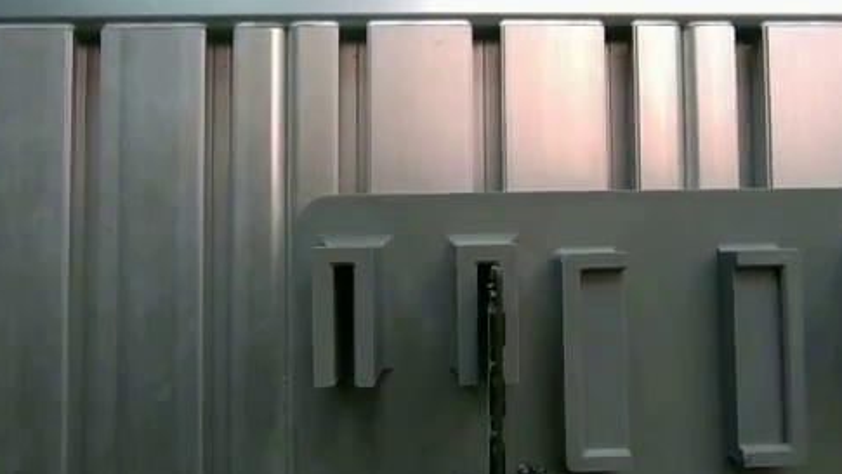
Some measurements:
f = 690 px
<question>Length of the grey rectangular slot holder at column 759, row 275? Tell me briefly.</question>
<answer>I'd guess 59 mm.</answer>
